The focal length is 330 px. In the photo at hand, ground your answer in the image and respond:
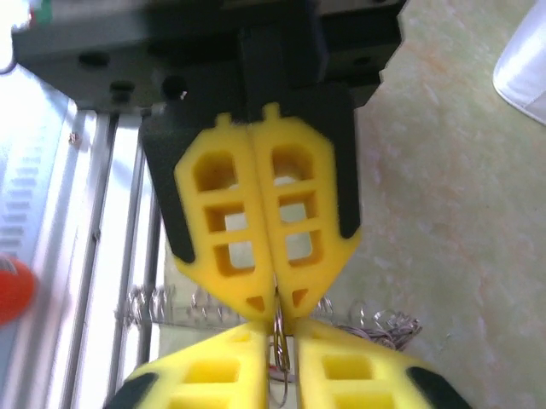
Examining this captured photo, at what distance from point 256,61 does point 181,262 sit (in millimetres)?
53

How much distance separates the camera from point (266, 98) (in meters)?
0.08

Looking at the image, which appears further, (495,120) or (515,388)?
(495,120)

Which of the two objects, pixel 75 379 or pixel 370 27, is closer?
pixel 370 27

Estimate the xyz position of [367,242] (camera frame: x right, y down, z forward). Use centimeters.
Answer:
(7.9, 3.2, 28.7)

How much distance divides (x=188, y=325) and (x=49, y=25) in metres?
0.22

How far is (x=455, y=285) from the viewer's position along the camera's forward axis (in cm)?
27.8

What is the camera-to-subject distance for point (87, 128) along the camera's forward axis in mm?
309

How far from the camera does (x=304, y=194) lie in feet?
0.28

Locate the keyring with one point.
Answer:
(279,327)

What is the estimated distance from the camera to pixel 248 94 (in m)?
0.08

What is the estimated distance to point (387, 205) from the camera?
0.991 feet

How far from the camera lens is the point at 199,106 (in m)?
0.08

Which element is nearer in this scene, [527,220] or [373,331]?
[373,331]

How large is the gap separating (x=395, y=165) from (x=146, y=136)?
11.08 inches

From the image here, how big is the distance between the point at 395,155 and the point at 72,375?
0.33 meters

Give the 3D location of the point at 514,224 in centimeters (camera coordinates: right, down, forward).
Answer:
(22.1, 1.8, 30.4)

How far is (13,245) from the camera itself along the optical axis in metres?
0.27
